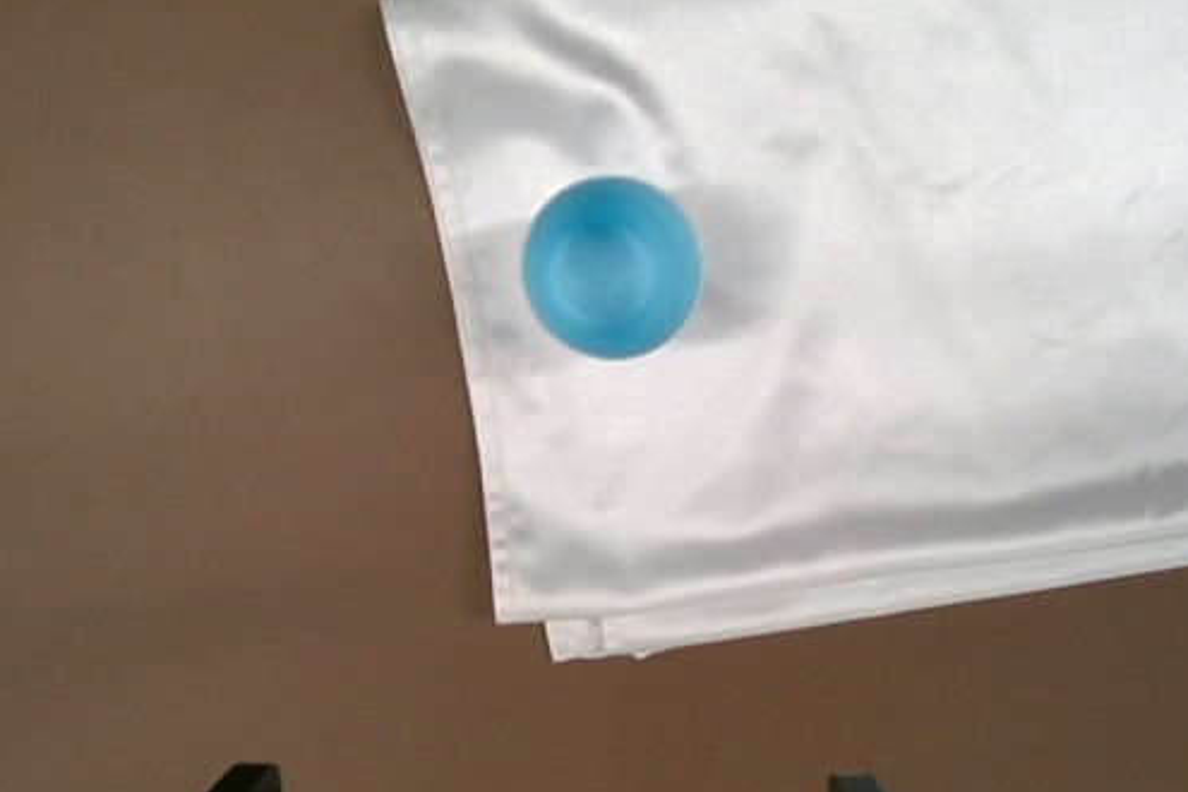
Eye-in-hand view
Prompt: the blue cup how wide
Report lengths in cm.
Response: Roughly 7.5 cm.

